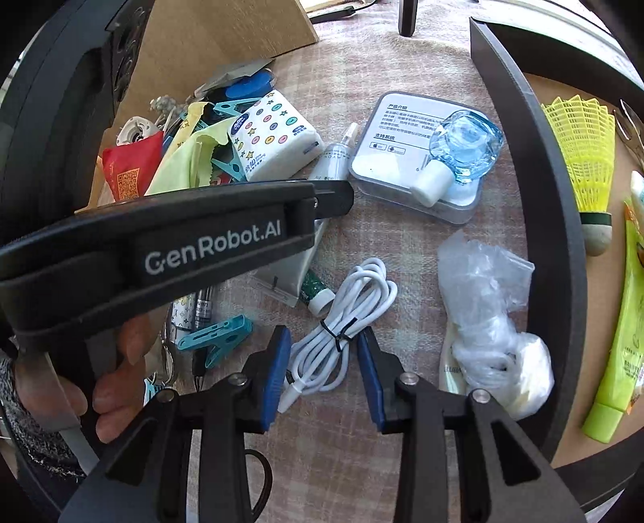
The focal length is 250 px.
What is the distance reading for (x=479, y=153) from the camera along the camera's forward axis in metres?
0.08

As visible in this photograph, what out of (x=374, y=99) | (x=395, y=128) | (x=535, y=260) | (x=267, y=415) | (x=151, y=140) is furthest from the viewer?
(x=151, y=140)

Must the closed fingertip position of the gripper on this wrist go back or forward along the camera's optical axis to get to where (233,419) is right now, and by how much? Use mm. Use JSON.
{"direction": "back", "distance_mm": 71}

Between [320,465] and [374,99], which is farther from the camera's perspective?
[374,99]

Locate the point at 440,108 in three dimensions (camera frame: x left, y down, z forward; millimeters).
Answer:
(-65, -89, 106)

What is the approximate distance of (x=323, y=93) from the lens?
0.17 m

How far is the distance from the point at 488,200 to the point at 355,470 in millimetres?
175

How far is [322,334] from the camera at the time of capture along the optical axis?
0.385 ft

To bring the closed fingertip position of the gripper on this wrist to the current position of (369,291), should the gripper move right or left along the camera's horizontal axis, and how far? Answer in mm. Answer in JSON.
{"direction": "right", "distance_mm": 21}

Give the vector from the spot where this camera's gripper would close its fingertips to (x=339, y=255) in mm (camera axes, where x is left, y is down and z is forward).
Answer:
(-8, -43, 10)

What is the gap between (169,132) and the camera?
0.23 metres

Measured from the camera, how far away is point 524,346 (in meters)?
0.07

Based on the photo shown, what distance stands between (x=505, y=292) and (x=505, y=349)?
0.91 inches

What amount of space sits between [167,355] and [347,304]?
155 mm

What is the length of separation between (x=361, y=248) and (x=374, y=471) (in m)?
0.14

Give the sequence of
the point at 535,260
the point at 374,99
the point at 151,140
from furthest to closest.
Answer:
the point at 151,140
the point at 374,99
the point at 535,260

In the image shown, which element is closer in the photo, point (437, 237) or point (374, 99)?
point (437, 237)

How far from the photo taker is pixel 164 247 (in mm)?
37

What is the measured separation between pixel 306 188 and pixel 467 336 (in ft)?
0.28

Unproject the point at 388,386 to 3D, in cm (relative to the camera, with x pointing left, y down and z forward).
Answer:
(-2.3, 4.1, 7.7)

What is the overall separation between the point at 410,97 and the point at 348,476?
23.2 centimetres

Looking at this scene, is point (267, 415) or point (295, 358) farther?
point (295, 358)

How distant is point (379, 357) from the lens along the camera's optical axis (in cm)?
9.4

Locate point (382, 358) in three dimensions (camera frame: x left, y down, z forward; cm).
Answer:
(-2.4, 3.7, 9.3)

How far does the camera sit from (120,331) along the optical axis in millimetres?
63

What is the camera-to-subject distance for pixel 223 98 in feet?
0.67

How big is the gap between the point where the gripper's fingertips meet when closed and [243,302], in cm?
6.4
